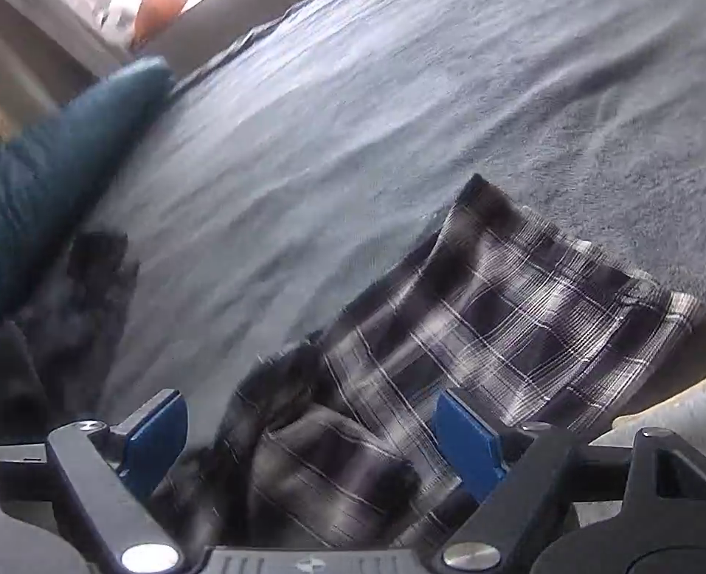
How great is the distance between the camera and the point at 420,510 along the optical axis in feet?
0.902

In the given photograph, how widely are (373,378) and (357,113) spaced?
391mm

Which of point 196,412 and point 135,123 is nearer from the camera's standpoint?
point 196,412

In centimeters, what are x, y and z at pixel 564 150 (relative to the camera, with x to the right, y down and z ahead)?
(16.7, -10.5, 40.0)

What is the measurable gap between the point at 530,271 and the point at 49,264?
3.200ft

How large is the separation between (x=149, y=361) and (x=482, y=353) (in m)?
0.370

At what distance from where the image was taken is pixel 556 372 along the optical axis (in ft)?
0.925

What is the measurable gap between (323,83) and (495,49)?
29.9 cm

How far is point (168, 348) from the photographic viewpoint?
0.542m

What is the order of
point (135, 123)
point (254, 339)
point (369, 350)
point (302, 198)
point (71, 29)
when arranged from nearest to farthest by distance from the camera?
point (369, 350) < point (254, 339) < point (302, 198) < point (135, 123) < point (71, 29)

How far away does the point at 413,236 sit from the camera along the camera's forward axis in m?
0.436

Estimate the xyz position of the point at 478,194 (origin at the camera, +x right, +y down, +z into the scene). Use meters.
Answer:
(0.098, -0.071, 0.416)

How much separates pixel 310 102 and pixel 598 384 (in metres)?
0.611

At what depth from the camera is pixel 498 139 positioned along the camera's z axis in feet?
1.496

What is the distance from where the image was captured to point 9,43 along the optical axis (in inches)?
68.33

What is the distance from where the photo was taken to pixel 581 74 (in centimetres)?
44.1

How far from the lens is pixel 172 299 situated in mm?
609

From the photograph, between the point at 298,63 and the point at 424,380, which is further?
the point at 298,63

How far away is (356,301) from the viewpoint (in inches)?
16.46

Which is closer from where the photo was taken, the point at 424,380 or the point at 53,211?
the point at 424,380

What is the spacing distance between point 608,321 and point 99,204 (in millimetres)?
1070

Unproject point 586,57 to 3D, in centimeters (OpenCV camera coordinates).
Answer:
(22.3, -21.3, 45.4)

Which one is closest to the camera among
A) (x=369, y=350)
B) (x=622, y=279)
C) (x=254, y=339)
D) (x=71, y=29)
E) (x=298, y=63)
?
(x=622, y=279)
